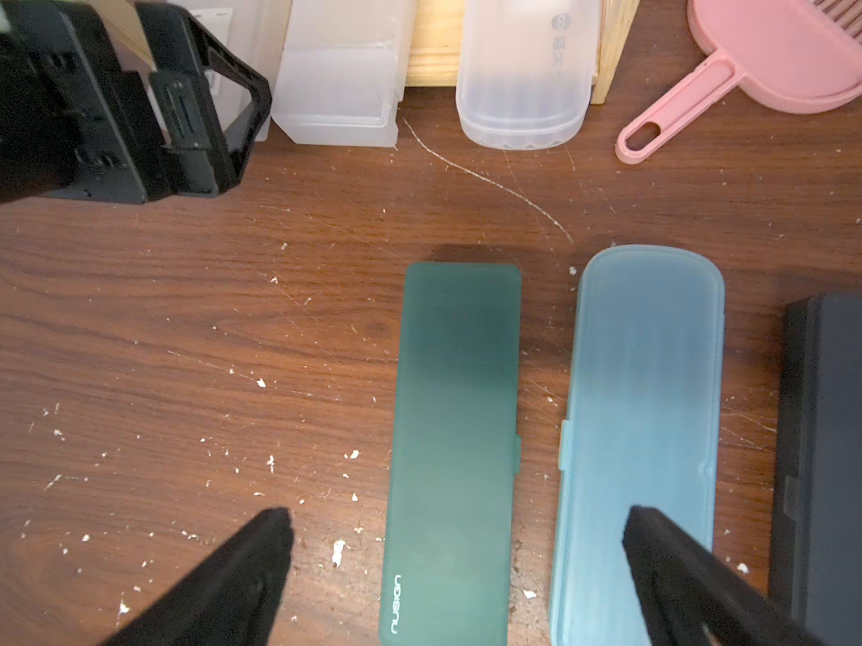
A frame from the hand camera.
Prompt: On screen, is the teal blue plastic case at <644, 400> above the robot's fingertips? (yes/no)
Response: Yes.

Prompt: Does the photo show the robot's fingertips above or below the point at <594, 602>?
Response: The robot's fingertips appear above the point at <594, 602> in the photo.

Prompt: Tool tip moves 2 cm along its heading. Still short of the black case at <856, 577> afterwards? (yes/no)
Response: Yes.

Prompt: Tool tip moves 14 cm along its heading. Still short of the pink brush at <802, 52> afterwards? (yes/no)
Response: Yes.

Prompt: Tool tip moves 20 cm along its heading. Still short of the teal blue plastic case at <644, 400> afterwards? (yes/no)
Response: No.

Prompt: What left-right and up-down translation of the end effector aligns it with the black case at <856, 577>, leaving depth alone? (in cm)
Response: 19.4 cm right and 8.7 cm down should do it.

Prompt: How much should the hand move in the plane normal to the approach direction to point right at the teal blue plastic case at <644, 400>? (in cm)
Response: The alignment correction needed for the teal blue plastic case at <644, 400> in the tool frame is 11.2 cm right and 3.7 cm down.

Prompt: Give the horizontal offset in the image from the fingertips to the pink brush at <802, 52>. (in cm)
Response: Maybe 21.6 cm right.

